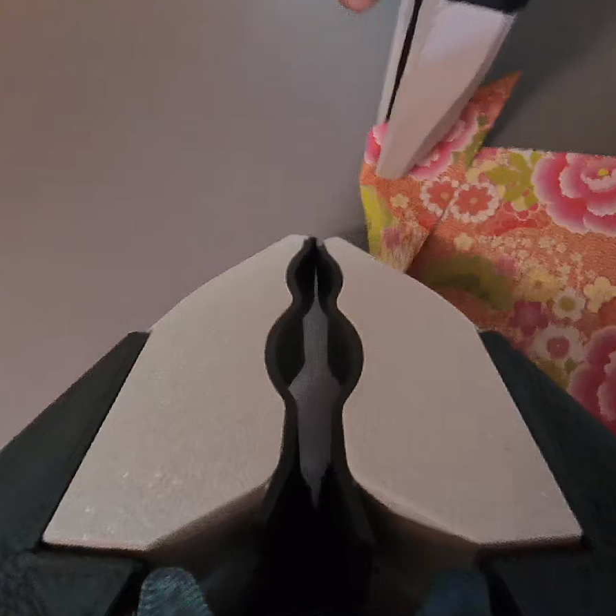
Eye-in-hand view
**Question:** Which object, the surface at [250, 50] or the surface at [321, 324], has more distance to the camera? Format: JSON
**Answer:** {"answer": "surface at [250, 50]"}

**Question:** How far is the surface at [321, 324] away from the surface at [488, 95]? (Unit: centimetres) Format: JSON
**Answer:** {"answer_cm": 8.3}

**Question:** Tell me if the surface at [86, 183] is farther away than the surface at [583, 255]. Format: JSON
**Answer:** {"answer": true}

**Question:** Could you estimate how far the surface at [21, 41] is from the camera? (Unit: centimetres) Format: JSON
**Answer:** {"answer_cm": 19.4}

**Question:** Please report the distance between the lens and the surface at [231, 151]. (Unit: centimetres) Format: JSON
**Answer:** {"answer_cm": 17.1}

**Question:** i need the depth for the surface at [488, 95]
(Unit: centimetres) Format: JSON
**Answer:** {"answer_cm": 15.9}

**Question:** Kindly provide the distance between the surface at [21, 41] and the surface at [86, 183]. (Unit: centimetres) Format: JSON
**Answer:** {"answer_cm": 6.5}

